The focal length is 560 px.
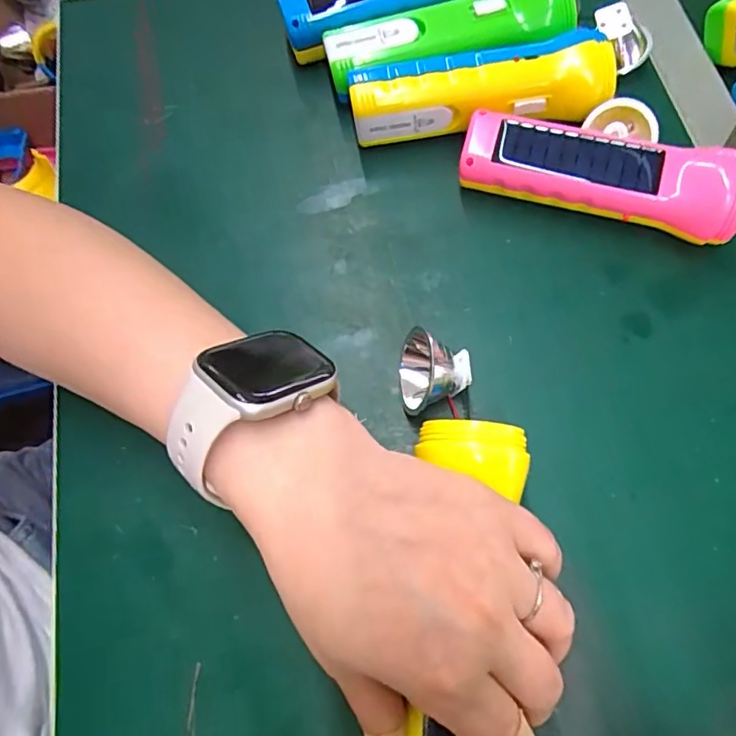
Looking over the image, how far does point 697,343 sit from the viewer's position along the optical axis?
292mm

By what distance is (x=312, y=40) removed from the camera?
1.165 feet

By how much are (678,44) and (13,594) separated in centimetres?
51.2

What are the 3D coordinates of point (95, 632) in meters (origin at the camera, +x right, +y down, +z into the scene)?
(-0.119, 0.116, 0.277)

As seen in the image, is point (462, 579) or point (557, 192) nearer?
point (462, 579)

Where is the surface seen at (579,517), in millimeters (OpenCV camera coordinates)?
(109, 75, 283)

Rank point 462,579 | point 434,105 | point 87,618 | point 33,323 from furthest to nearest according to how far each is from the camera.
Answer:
point 434,105
point 87,618
point 33,323
point 462,579

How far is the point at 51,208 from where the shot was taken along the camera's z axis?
0.904 feet

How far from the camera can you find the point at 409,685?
19.0 cm

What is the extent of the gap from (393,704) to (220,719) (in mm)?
88

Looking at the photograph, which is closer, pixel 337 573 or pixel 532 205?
pixel 337 573

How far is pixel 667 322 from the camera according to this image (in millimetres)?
298

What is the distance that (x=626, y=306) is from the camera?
30.3 cm

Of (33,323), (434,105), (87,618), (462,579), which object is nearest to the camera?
(462,579)

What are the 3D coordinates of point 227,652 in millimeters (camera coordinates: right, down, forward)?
(-61, 126, 274)

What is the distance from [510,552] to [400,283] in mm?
164

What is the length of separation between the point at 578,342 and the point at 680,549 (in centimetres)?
11.5

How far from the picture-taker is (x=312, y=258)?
0.33 meters

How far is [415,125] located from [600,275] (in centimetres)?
14.1

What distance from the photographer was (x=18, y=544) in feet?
1.13

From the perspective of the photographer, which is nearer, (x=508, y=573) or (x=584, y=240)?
(x=508, y=573)

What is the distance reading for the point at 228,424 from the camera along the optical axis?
7.84 inches

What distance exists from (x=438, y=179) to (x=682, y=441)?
0.21 meters
